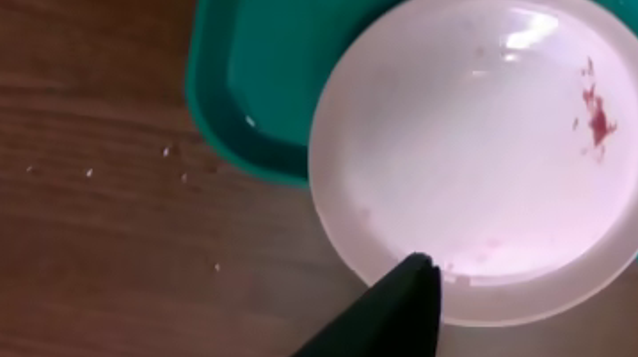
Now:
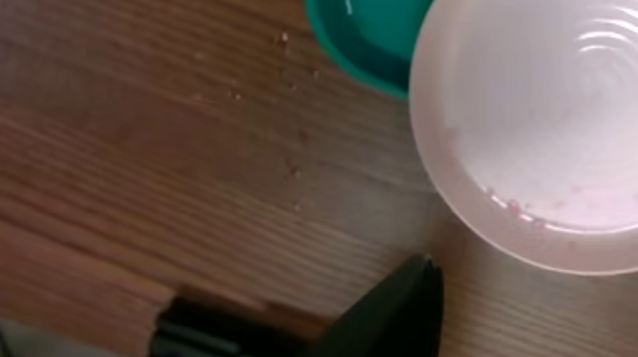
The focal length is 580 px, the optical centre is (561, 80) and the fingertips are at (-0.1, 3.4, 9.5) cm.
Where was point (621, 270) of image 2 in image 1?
[552, 311]
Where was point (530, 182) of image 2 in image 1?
[449, 244]
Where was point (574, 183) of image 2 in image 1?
[493, 238]
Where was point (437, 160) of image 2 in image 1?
[347, 240]
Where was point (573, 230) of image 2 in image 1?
[498, 281]
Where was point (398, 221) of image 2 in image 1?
[330, 297]
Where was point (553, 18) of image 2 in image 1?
[443, 90]
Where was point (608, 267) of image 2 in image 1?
[539, 310]
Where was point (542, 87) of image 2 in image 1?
[445, 155]
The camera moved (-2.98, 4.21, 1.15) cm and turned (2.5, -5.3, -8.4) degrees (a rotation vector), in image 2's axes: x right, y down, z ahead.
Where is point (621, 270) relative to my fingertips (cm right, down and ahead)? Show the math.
In image 1: (552, 311)
Lens distortion: small
Corrected for the turn = (552, 311) rotated by (-2.5, 5.3, 8.4) degrees = (570, 341)
Disparity in y = 341 - 270 = 71 px
Pixels from centre = 341 - 80 = 261 px
Depth = (focal length * move down - pixels from centre * move ahead) / disparity = (580 * 4.21 - 261 * 1.15) / 71 = (2441.8 - 300.15) / 71 = 2141.65 / 71 = 30.2 cm
Right of the camera = (x - centre x) * depth / focal length = (621 - 561) * 30.2 / 580 = 3.1 cm
Down from the camera = (y - centre y) * depth / focal length = (270 - 80) * 30.2 / 580 = 9.9 cm
Offset = (right, down, depth) - fingertips = (3.1, 9.9, 30.2) - (-0.1, 3.4, 9.5) = (3.2, 6.5, 20.7) cm
Between the fingers? no
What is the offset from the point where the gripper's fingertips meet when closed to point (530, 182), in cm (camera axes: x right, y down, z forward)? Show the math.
In image 1: (449, 244)
Lens distortion: small
Corrected for the turn = (449, 244) rotated by (-2.5, 5.3, 8.4) degrees = (478, 255)
Disparity in y = 255 - 182 = 73 px
Pixels from centre = 255 - 80 = 175 px
Depth = (focal length * move down - pixels from centre * move ahead) / disparity = (580 * 4.21 - 175 * 1.15) / 73 = (2441.8 - 201.25) / 73 = 2240.55 / 73 = 30.7 cm
Right of the camera = (x - centre x) * depth / focal length = (530 - 561) * 30.7 / 580 = -1.6 cm
Down from the camera = (y - centre y) * depth / focal length = (182 - 80) * 30.7 / 580 = 5.4 cm
Offset = (right, down, depth) - fingertips = (-1.6, 5.4, 30.7) - (-0.1, 3.4, 9.5) = (-1.5, 2.0, 21.2) cm
Between the fingers? no
